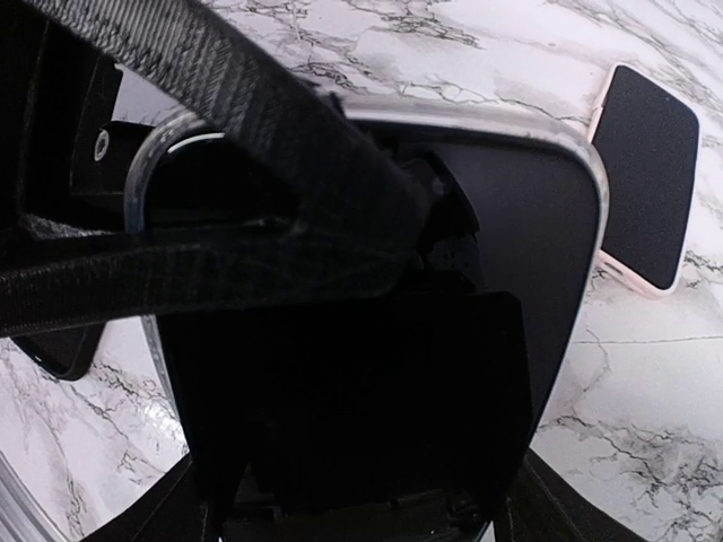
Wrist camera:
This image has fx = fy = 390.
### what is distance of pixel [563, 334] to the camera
6.6 cm

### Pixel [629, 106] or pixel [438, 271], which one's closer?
Pixel [438, 271]

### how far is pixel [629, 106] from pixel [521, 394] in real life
21.3 cm

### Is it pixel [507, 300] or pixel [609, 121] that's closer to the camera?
Pixel [507, 300]

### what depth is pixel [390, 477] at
7.3 cm

